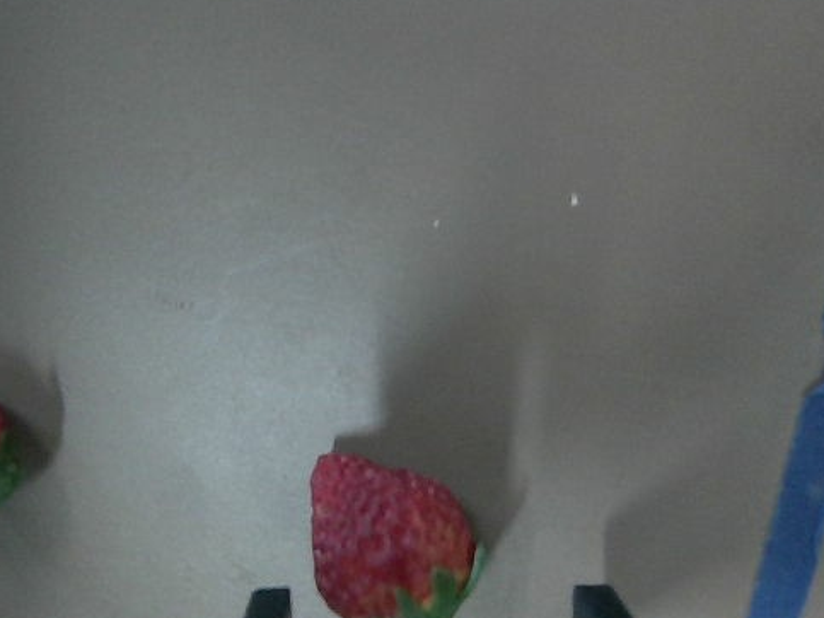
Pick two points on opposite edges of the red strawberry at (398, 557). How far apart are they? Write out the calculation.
Physical size ~ 3.2 cm
Endpoints: (313, 534), (474, 578)
Apparent size = sqrt((474 - 313)**2 + (578 - 534)**2) = 167 px
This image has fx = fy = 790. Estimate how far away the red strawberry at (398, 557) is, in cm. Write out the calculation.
Depth = focal length * physical size / apparent size = 790 * 3.2 / 167 = 15.1 cm
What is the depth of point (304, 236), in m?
0.15
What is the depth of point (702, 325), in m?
0.14
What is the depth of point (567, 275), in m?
0.15
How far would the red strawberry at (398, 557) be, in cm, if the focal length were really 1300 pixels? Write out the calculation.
Depth = focal length * physical size / apparent size = 1300 * 3.2 / 167 = 24.9 cm
